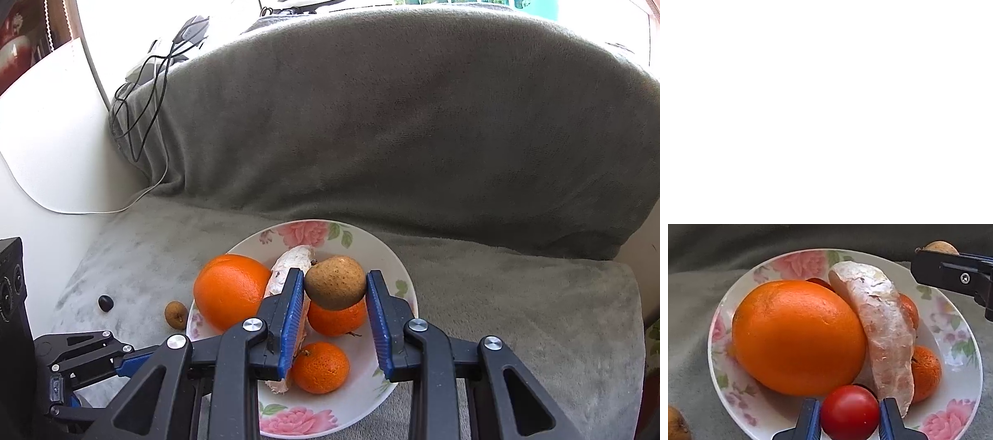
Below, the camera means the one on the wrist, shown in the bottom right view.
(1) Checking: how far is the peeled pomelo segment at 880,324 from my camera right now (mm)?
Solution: About 158 mm.
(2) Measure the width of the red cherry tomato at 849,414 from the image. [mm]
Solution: Maybe 24 mm.
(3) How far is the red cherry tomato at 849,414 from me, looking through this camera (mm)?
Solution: Roughly 109 mm from the viewpoint.
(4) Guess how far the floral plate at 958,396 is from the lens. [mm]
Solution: 179 mm or so.
